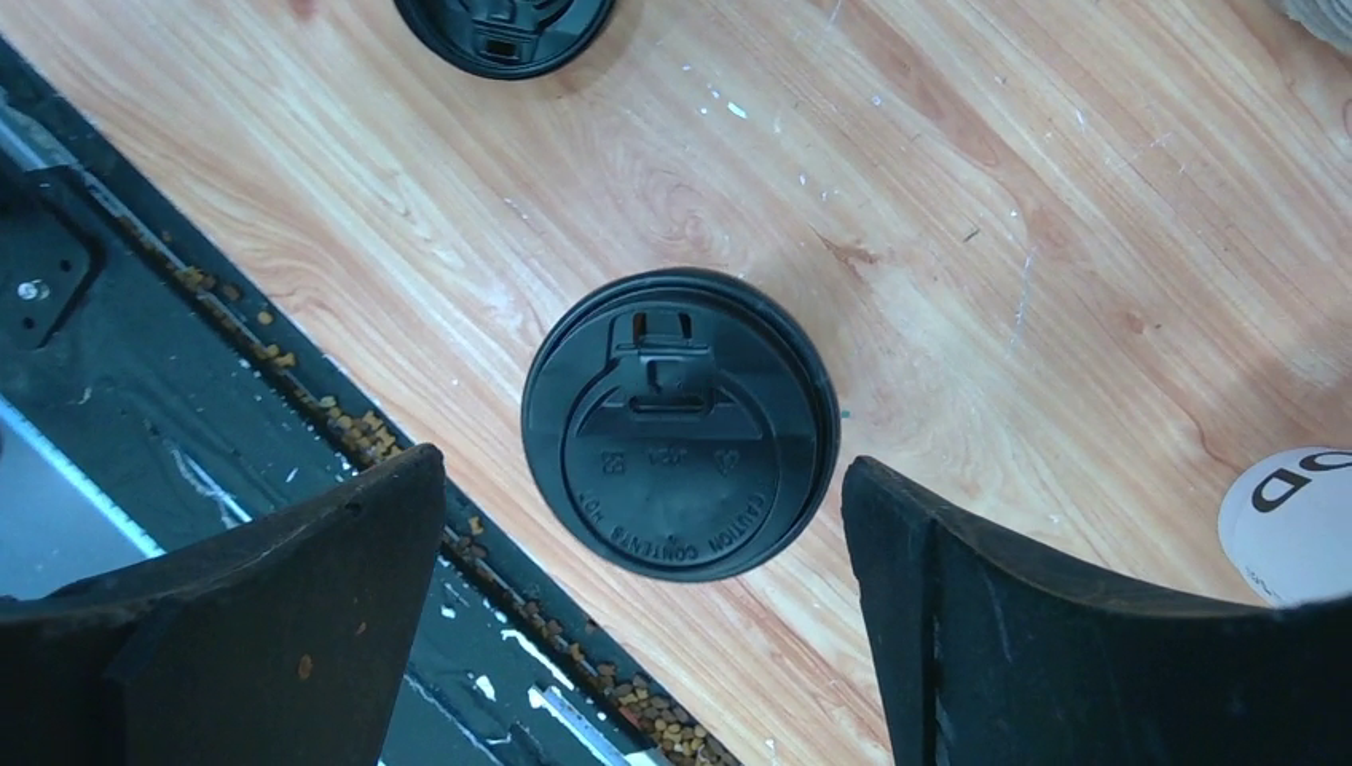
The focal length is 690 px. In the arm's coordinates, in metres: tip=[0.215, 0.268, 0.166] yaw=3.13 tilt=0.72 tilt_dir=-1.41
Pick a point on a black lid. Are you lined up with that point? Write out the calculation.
Black lid: at (678, 402)
Spot straight below the gripper: (665, 427)
Gap right in the picture ~ 0.003 m
Gap up in the picture ~ 0.007 m
Picture right, in the arm's axes = (cos(yaw), sin(yaw)) = (cos(3.13), sin(3.13)) = (-1.000, 0.012)
Picture up, in the arm's axes = (-sin(yaw), cos(yaw)) = (-0.012, -1.000)
Move = gap right * picture right + gap up * picture up = 0.003 * (-1.000, 0.012) + 0.007 * (-0.012, -1.000) = (-0.003, -0.007) m
Target = tip + move = (0.215, 0.268) + (-0.003, -0.007) = (0.212, 0.261) m
Distance to move = sqrt((-0.003)**2 + (-0.007)**2) = 0.008 m
Lined up (within 0.02 m)? 0.008 < 0.02, so yes
